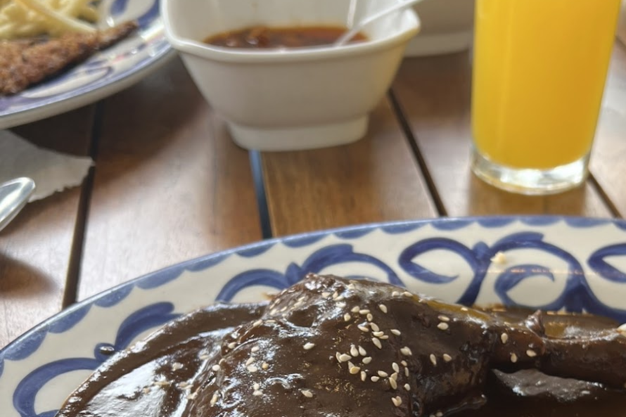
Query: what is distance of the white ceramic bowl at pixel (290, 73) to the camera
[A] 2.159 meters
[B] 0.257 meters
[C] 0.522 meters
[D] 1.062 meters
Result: C
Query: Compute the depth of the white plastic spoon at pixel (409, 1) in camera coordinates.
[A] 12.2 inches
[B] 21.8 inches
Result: B
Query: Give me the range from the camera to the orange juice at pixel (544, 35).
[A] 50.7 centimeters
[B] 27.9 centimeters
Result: A
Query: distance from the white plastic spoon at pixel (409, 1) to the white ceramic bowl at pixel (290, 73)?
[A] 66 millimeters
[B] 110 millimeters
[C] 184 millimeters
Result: A
